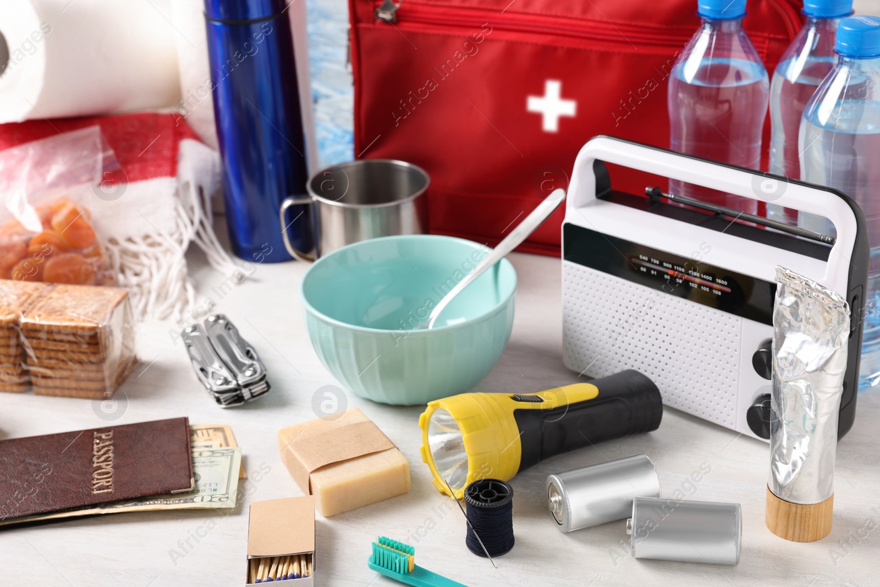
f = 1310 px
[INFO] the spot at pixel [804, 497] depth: 734 millimetres.
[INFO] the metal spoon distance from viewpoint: 877 millimetres.
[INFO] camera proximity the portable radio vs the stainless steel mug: The portable radio.
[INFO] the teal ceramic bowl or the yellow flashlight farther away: The teal ceramic bowl.
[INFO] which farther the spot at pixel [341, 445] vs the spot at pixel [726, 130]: The spot at pixel [726, 130].
